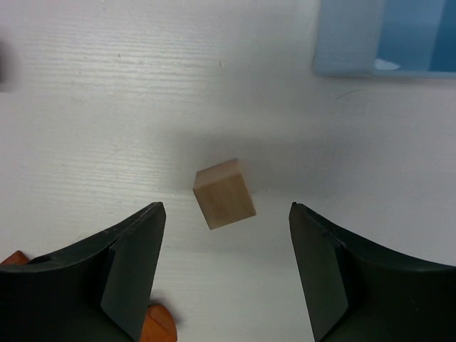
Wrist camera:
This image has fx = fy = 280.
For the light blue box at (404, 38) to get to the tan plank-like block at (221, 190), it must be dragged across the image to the left.
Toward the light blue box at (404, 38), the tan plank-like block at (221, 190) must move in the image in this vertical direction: up.
